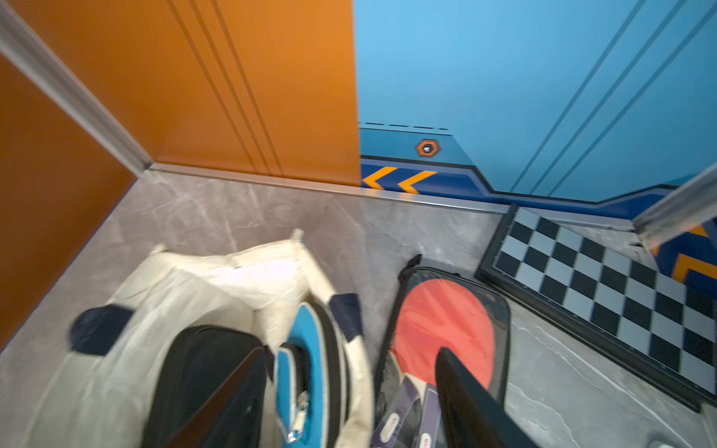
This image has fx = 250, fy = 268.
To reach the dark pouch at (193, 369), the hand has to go left.
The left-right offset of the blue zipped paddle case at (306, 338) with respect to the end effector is 5.4 centimetres left.
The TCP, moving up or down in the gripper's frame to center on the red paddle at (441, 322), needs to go 22.7 centimetres down.
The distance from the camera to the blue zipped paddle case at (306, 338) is 29.0 centimetres.
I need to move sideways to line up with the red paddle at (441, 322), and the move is 14.3 centimetres right.
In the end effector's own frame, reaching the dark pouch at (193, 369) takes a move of 18.0 centimetres left, 18.1 centimetres down and 12.0 centimetres forward.
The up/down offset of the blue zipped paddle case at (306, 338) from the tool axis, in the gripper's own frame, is 15.7 centimetres down.
